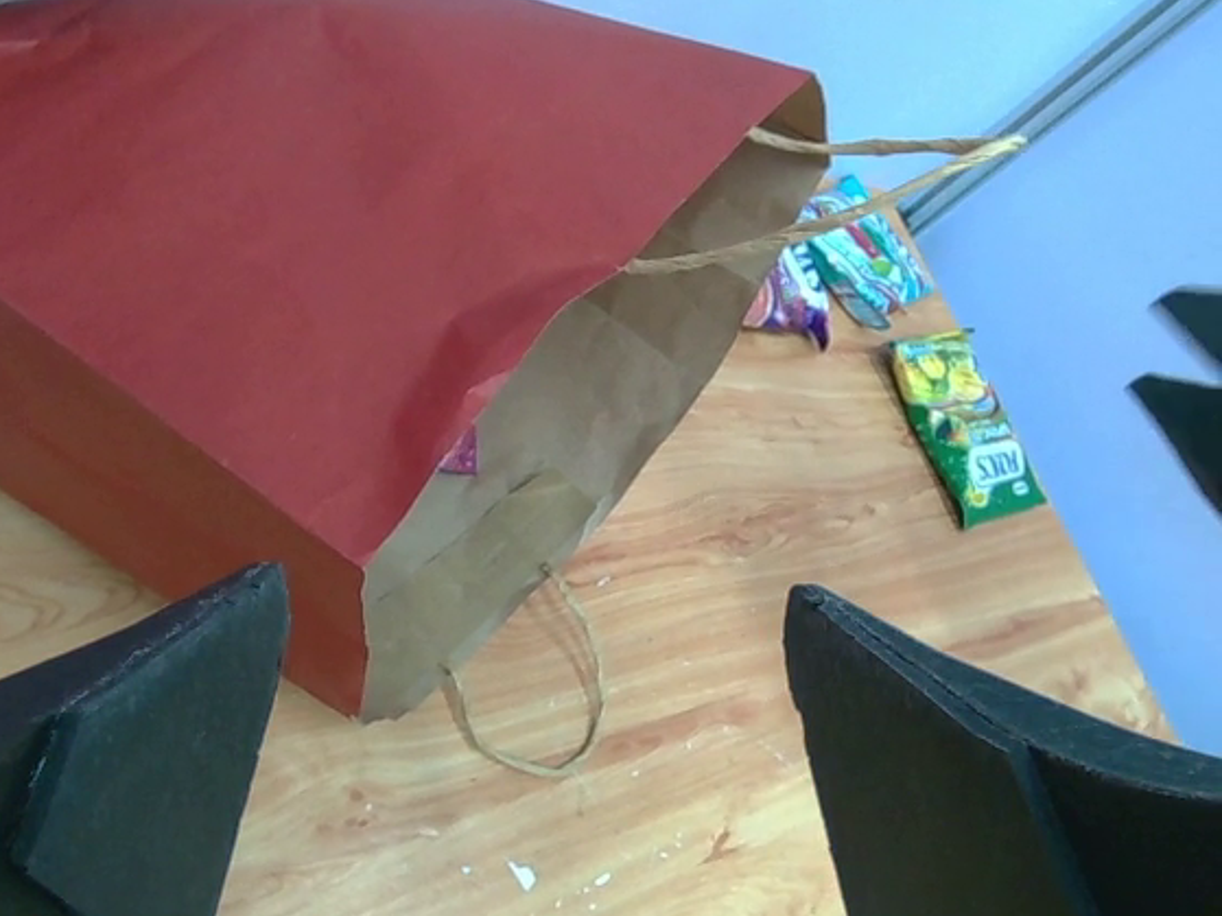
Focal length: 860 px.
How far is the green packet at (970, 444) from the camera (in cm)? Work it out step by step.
Actual size ≈ 16.4 cm
Edges: (921, 337), (1003, 516)
Size in pixels = √((1003 - 921)² + (516 - 337)²) = 197 px
Depth = focal length · actual size / size in pixels = 860 · 16.4 / 197 = 71.6 cm
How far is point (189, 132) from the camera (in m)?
0.261
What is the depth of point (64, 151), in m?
0.253
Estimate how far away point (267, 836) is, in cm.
33.4
